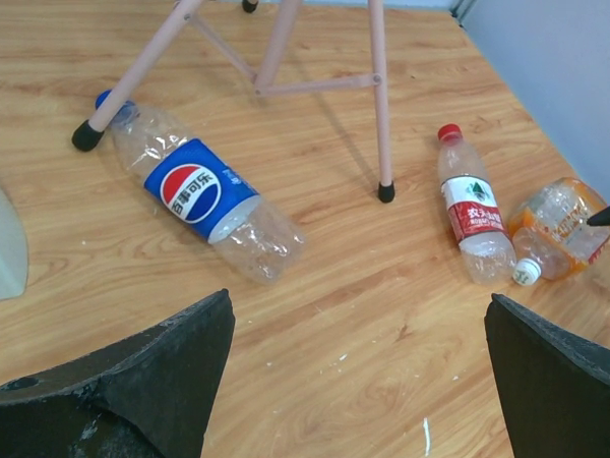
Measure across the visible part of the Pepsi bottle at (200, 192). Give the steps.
Real size ≈ 6.2 cm
Endpoints: (179, 217), (225, 165)
Apparent size = √((225 − 179)² + (217 − 165)²) = 69 px
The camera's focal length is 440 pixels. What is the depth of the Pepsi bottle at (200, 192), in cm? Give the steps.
Distance = focal length × real size ÷ apparent size = 440 × 6.2 ÷ 69 = 39.5 cm
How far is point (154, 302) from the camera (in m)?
0.36
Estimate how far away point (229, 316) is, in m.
0.14
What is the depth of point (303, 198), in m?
0.48
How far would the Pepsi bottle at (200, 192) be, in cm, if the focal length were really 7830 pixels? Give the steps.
Distance = focal length × real size ÷ apparent size = 7830 × 6.2 ÷ 69 = 703.6 cm
